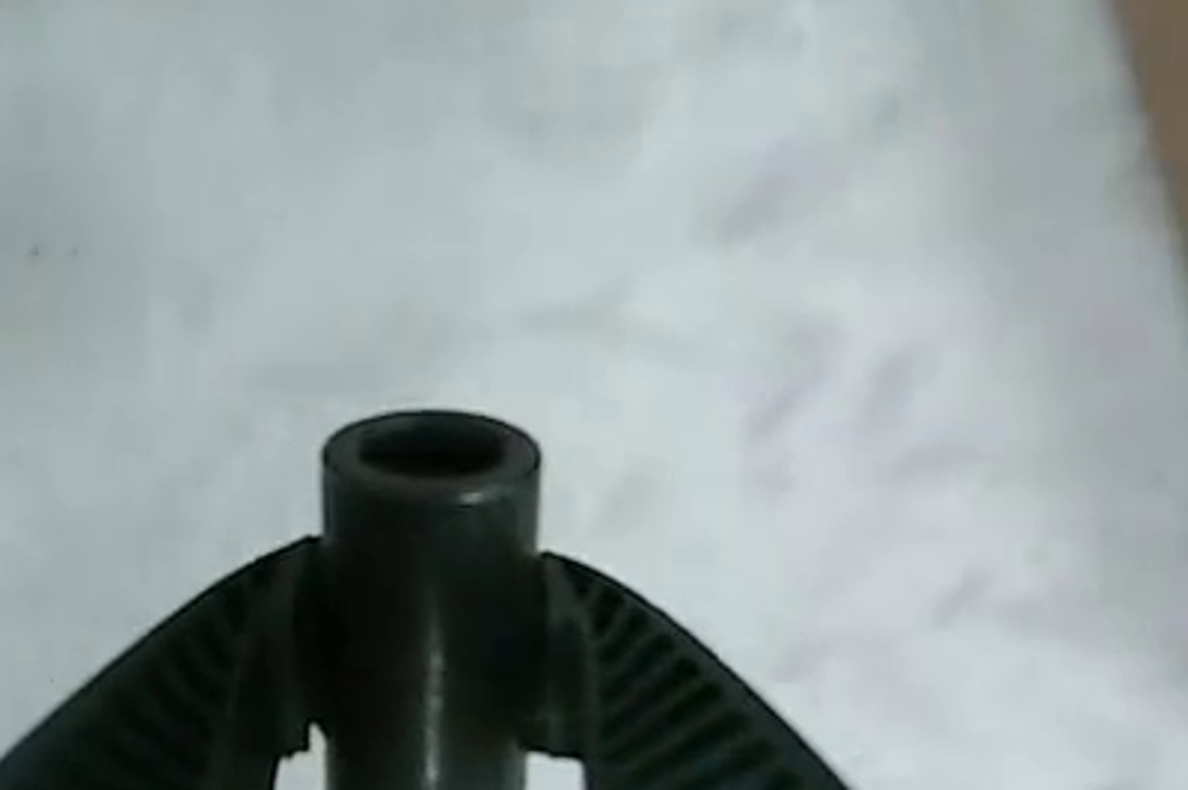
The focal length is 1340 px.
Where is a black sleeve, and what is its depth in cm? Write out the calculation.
Position in the image: (426, 634)
Edges: (329, 632), (548, 635)
Size in the image = √((548 − 329)² + (635 − 632)²) = 219 px
Real size ≈ 2.1 cm
Depth = focal length × real size / size in the image = 1340 × 2.1 / 219 = 12.8 cm
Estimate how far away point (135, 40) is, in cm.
17.0
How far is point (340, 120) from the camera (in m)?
0.174
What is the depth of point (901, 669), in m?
0.199
